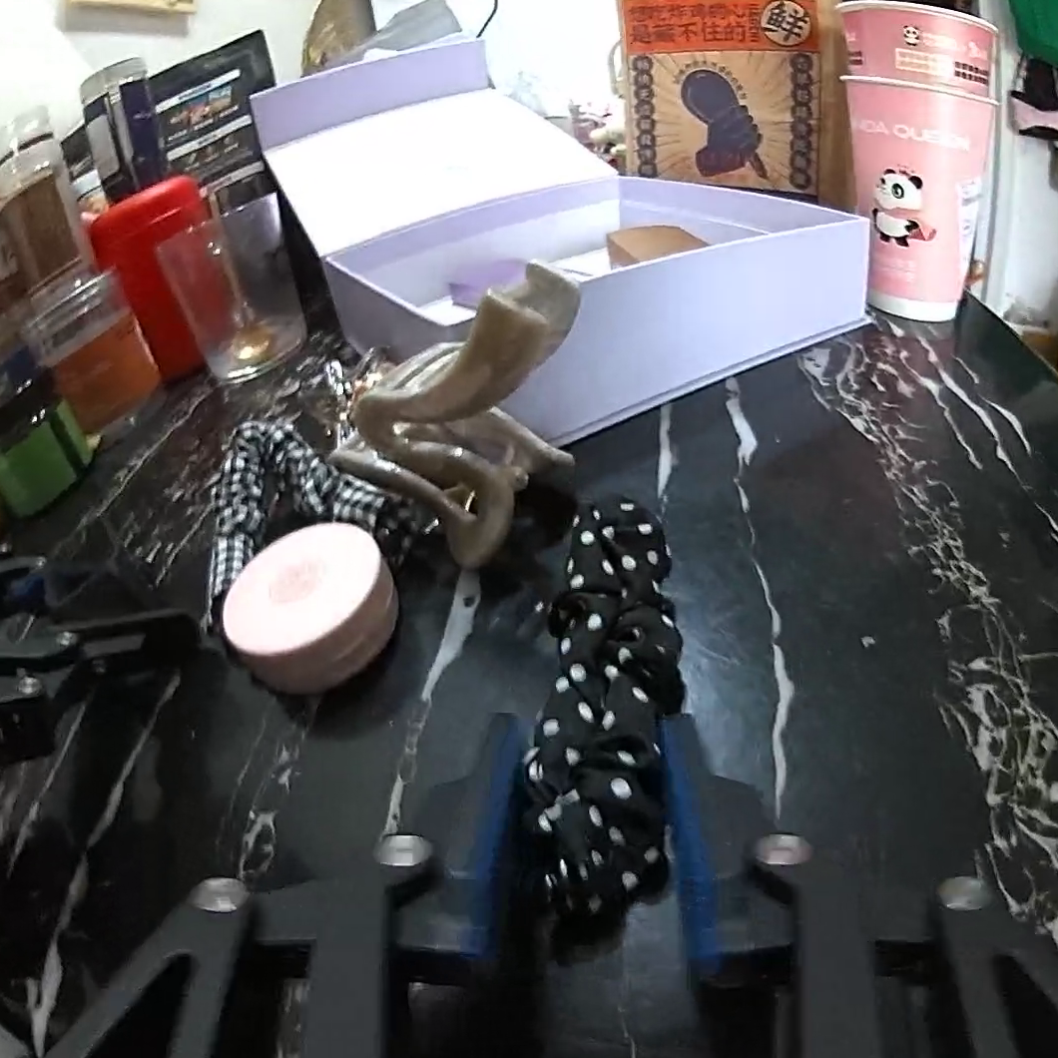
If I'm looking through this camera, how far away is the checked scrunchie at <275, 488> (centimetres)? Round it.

20 centimetres, roughly.

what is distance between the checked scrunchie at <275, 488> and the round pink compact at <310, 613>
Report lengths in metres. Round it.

My estimate is 0.08 metres.

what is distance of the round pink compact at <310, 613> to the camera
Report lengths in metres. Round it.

Roughly 0.14 metres.

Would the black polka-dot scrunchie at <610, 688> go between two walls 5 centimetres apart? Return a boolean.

True

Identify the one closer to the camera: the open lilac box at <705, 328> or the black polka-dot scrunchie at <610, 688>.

Pretty sure it's the black polka-dot scrunchie.

